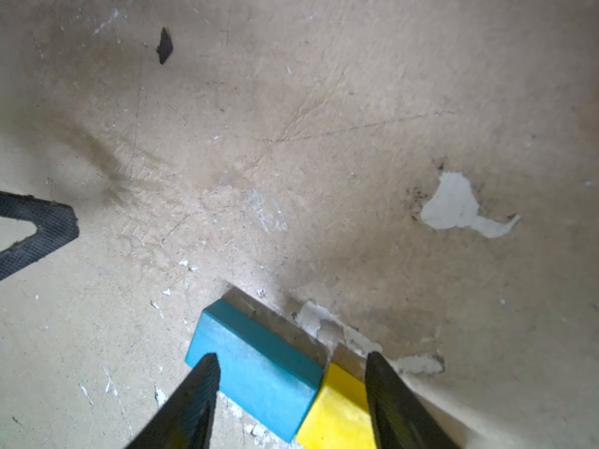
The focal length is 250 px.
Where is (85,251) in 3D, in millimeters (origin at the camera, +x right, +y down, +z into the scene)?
(-134, 16, 152)

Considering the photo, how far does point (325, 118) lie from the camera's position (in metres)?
0.108

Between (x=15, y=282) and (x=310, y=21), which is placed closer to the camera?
(x=310, y=21)

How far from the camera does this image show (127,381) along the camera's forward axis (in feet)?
0.497

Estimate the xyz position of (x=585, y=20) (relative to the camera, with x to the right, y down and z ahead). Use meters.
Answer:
(0.092, -0.061, 0.085)

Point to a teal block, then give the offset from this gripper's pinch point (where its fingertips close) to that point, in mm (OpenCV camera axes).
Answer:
[262,373], offset (-13, 9, 13)

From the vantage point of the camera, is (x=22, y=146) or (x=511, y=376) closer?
(x=511, y=376)

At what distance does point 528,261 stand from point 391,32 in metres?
0.094

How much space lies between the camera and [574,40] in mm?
86

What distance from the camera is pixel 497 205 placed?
0.095m

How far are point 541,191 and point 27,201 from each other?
0.673 ft

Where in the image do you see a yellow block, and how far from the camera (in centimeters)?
(340, 412), 10.1 centimeters

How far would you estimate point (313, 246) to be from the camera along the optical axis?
4.49 inches

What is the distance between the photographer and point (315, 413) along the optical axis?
0.341 ft

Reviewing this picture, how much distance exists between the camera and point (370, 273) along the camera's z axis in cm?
10.8

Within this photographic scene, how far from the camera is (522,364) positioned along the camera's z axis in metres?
0.097

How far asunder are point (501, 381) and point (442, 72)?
0.110 metres

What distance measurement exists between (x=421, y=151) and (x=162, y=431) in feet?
0.380

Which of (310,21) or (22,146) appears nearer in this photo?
(310,21)
